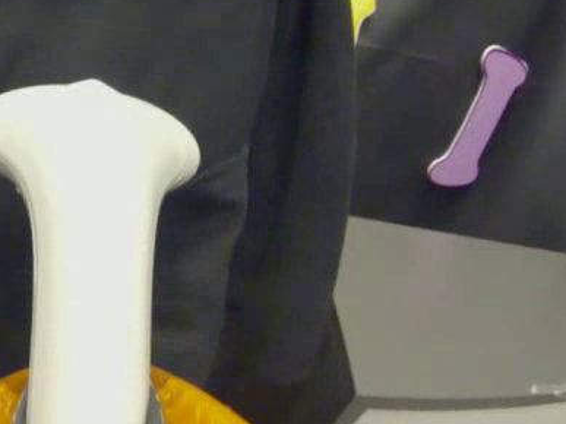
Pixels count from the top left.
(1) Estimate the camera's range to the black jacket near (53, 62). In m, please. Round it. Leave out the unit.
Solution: 0.22
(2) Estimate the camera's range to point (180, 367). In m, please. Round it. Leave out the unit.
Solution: 0.28
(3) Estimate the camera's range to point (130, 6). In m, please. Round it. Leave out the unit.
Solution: 0.22
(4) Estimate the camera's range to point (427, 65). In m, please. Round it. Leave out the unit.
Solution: 0.72
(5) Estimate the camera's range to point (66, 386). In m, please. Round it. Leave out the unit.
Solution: 0.10
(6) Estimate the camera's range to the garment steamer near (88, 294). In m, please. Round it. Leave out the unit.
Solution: 0.11
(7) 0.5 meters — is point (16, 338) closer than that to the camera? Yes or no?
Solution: yes
